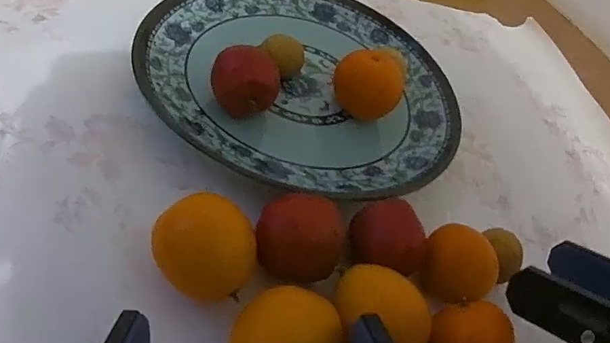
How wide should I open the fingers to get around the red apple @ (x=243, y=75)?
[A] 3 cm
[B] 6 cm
A

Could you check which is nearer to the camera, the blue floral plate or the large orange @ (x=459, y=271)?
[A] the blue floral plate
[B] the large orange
B

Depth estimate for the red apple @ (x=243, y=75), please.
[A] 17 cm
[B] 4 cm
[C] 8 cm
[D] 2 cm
A

